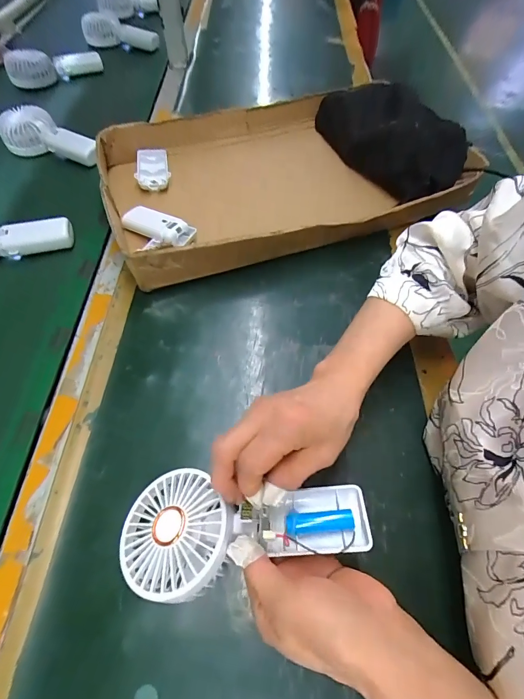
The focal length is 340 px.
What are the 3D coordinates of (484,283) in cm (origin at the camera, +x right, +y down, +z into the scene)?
(18.1, -5.3, 27.8)

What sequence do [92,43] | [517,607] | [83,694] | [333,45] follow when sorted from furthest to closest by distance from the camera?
1. [333,45]
2. [92,43]
3. [83,694]
4. [517,607]

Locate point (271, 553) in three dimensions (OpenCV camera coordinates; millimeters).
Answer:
(6, 143, 239)

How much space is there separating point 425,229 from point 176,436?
313 mm

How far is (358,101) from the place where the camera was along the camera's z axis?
52.5 cm

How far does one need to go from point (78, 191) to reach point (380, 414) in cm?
55.3

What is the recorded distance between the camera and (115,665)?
247 mm

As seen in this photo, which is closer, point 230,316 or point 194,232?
point 230,316

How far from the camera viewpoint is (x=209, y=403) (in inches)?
13.86

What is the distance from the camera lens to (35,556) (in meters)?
0.281

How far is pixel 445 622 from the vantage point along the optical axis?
25.3cm

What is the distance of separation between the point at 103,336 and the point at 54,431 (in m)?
0.116

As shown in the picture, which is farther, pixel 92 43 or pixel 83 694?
pixel 92 43

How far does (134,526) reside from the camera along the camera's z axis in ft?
0.867

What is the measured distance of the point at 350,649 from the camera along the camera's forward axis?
0.593 feet

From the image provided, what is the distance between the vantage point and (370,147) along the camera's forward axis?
0.530 m

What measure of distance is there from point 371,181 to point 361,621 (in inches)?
22.44

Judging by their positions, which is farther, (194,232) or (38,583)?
(194,232)

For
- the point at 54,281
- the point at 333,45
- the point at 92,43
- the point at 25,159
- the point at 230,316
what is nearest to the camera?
the point at 230,316

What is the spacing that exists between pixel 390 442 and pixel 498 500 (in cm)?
12.2

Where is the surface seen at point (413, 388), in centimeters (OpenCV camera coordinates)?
(16.1, 4.2, 36.3)

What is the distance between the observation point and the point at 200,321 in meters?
0.412

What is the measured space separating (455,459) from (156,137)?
0.618 metres
